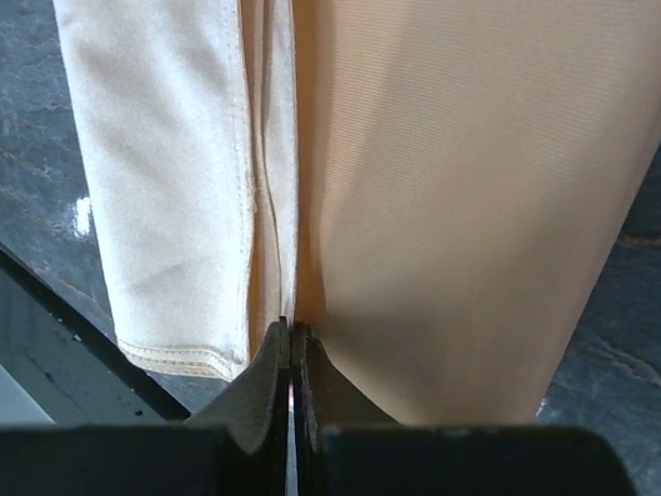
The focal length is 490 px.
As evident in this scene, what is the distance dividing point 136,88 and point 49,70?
0.063 m

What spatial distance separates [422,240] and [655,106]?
0.051 m

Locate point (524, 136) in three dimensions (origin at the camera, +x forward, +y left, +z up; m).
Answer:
(0.099, -0.038, 0.022)

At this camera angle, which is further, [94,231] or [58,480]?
[94,231]

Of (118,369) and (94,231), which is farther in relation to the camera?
(118,369)

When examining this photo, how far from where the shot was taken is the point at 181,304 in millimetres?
169

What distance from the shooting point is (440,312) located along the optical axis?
0.404ft

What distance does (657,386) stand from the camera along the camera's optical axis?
10.4 centimetres

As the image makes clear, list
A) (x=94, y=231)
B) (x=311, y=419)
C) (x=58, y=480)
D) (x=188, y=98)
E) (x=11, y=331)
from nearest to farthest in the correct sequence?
(x=58, y=480), (x=311, y=419), (x=188, y=98), (x=94, y=231), (x=11, y=331)

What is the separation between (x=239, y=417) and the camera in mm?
77

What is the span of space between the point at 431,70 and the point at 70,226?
7.32 inches

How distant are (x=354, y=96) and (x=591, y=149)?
0.166 feet

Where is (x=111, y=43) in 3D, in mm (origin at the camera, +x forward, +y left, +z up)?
(145, 66, 62)

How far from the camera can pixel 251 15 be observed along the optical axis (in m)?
0.120

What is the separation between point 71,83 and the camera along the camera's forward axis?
158mm

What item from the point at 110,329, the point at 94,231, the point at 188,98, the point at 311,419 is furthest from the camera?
the point at 110,329

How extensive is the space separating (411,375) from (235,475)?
0.101 metres

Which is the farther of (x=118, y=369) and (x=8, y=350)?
(x=8, y=350)

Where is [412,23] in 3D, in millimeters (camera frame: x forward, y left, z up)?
(101, -17, 45)

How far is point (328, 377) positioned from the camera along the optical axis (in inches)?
3.90

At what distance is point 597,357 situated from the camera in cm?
10.8

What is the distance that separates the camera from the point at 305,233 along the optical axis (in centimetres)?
13.8

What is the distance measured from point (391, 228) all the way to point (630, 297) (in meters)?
0.052
